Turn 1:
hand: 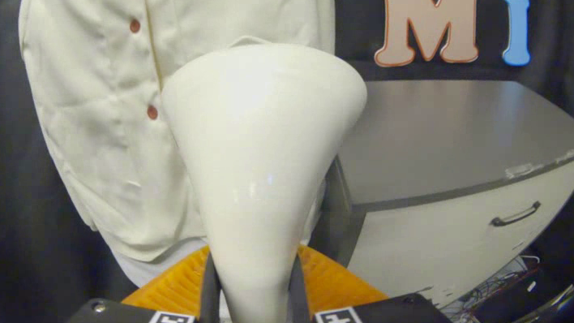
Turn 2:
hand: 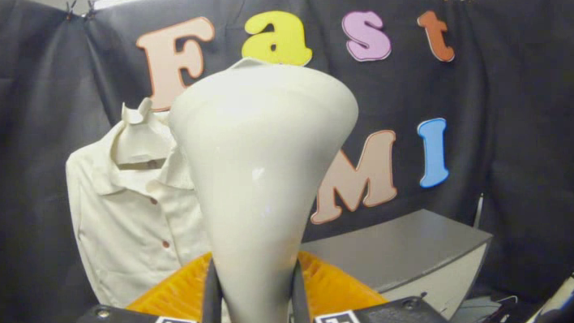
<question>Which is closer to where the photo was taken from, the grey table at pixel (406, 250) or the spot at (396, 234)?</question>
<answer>The grey table at pixel (406, 250) is nearer.</answer>
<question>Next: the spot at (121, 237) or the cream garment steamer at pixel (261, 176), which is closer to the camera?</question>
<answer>I'd say the cream garment steamer at pixel (261, 176).</answer>
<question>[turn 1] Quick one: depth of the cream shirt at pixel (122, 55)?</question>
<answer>Approximately 19 cm.</answer>
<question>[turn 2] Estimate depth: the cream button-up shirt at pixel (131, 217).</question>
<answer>I'd estimate 43 cm.</answer>
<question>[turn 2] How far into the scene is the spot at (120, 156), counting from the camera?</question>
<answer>43 cm.</answer>
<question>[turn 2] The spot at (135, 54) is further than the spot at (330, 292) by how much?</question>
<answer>Around 63 cm, I think.</answer>
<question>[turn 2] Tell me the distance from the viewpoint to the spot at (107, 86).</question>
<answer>About 70 cm from the camera.</answer>
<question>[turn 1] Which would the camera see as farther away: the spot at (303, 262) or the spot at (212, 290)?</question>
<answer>The more distant is the spot at (303, 262).</answer>
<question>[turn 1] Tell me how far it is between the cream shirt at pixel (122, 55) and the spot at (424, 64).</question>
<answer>59 cm</answer>
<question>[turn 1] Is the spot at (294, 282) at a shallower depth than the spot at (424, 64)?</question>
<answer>Yes</answer>
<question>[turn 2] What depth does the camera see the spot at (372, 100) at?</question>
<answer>Approximately 86 cm.</answer>
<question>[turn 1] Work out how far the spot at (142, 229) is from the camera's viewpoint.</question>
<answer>Approximately 32 cm.</answer>
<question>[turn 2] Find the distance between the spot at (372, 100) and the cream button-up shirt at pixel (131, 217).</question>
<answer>Straight line: 82 cm.</answer>
